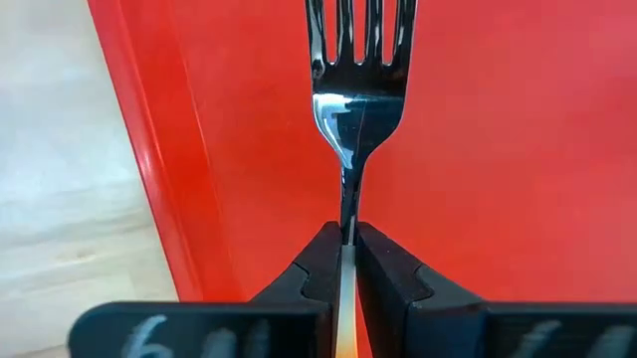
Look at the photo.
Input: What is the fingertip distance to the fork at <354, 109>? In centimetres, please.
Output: 4
